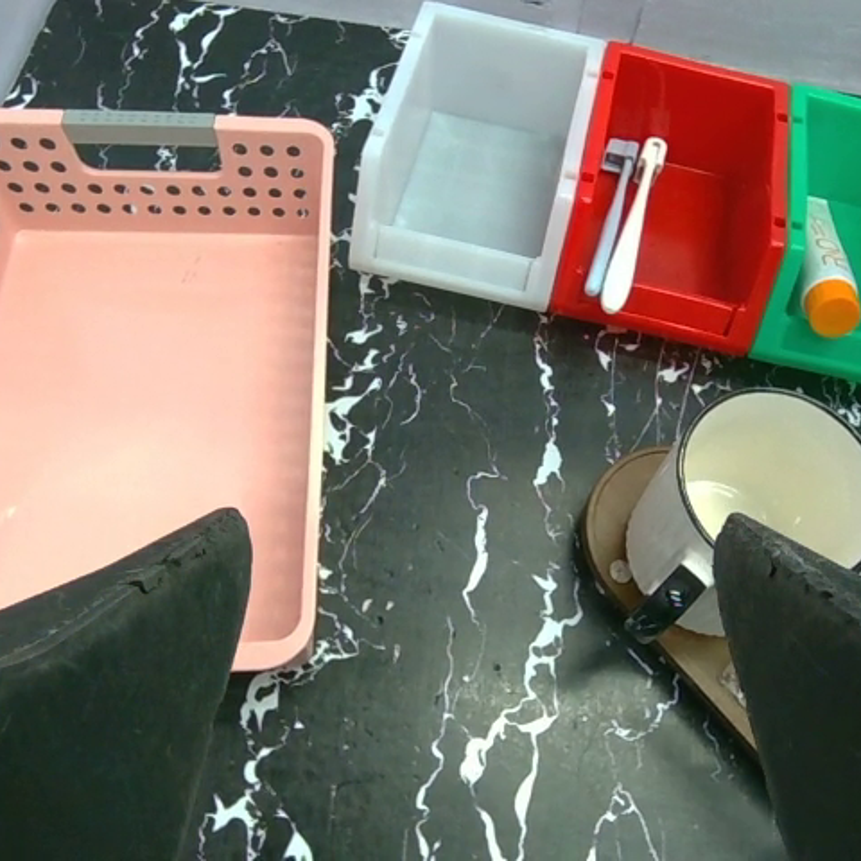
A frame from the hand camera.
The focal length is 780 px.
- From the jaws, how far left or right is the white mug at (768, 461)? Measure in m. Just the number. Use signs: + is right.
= 0.117
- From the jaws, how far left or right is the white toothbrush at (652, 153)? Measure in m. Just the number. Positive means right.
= 0.110
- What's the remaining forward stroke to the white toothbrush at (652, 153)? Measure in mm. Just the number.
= 404
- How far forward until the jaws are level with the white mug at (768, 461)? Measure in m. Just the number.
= 0.118
